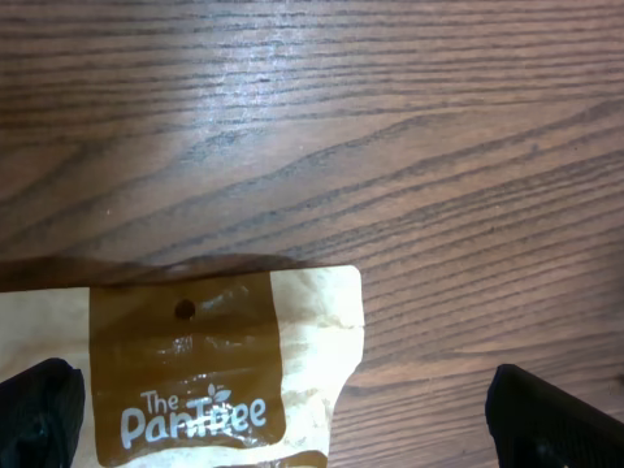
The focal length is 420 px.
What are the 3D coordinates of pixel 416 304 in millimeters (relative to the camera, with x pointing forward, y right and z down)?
(209, 50, 34)

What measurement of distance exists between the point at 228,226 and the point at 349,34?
8.7 cm

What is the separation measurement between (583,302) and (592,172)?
2.89 inches

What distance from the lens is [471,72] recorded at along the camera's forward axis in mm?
182

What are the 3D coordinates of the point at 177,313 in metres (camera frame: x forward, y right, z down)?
(0.156, -0.051, 0.030)

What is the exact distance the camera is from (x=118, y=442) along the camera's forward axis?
0.143 m

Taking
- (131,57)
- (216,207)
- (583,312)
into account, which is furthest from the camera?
(583,312)

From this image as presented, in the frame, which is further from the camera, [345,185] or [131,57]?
[345,185]

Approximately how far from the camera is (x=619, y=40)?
20.0cm

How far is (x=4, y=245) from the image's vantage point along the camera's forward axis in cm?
14.4

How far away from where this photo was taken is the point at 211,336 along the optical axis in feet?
0.512

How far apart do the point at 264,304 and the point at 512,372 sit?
97mm

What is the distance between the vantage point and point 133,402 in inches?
5.67

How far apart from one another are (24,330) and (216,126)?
0.326ft

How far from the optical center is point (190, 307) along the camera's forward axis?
0.158 meters

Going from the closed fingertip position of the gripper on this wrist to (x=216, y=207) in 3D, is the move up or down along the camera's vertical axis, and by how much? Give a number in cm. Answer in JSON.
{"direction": "up", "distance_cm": 4.4}

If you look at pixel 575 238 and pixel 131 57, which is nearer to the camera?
pixel 131 57

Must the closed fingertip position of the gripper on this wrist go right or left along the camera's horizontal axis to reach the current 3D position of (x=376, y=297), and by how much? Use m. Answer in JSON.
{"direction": "right", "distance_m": 0.038}

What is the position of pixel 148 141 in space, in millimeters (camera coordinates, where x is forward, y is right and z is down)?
(150, -60, -34)

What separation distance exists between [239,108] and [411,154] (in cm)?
7.6

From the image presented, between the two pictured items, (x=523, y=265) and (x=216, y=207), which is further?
(x=523, y=265)

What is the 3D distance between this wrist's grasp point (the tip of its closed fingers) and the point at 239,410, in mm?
71

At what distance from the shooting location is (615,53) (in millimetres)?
202

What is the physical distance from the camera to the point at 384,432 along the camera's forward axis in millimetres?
227

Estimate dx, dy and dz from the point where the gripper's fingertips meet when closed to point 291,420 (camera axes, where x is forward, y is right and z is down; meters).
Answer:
(0.072, 0.001, 0.040)

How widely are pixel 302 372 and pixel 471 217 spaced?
10.6 centimetres

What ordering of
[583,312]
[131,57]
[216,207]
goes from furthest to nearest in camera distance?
1. [583,312]
2. [216,207]
3. [131,57]
